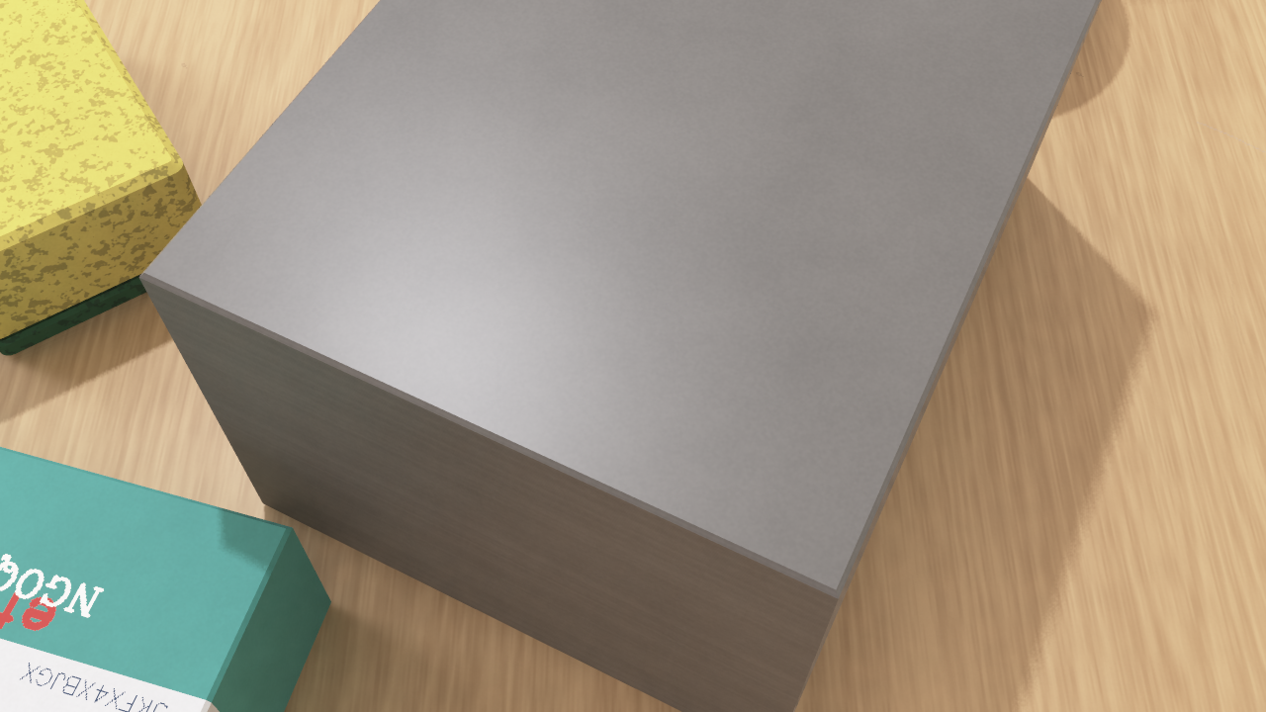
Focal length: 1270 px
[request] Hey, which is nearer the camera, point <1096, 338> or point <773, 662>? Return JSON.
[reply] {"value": "point <773, 662>"}
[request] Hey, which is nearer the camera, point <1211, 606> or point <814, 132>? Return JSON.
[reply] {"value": "point <814, 132>"}
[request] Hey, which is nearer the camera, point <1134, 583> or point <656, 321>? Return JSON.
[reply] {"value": "point <656, 321>"}
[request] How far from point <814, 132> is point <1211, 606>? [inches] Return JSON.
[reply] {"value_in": 5.5}
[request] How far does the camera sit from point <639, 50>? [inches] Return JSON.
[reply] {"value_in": 9.3}
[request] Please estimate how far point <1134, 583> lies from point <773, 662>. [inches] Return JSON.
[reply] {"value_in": 4.2}
